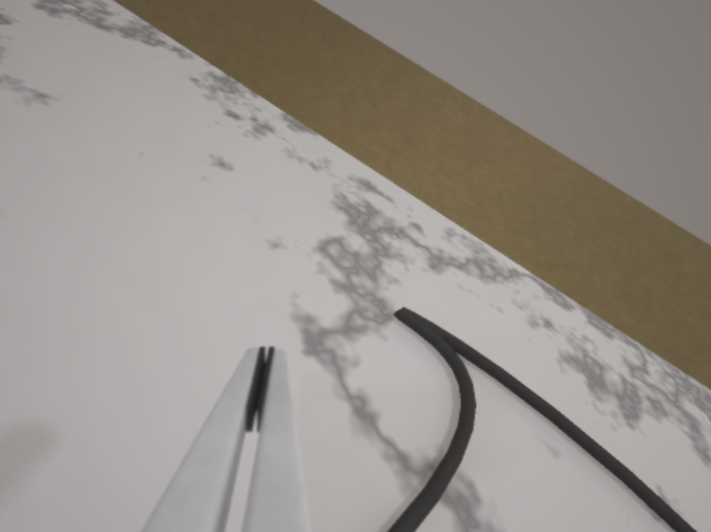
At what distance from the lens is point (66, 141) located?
22.5 centimetres

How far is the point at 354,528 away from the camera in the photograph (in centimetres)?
15.8

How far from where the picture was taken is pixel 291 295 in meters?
0.223

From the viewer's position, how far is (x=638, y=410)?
0.289 metres

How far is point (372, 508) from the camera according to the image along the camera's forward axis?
16.6 cm

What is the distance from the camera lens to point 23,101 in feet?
0.760

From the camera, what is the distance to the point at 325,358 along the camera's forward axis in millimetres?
205

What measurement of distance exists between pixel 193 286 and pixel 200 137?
0.125 meters

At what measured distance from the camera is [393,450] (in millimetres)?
188

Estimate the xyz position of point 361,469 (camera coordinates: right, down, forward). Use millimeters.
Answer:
(2, 76, 175)

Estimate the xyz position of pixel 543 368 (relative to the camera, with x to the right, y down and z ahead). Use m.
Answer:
(0.104, 0.058, 0.275)

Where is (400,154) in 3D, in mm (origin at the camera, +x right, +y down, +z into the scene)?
(244, -626, 2697)

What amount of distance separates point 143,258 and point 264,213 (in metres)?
0.079

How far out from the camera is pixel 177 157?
0.258m
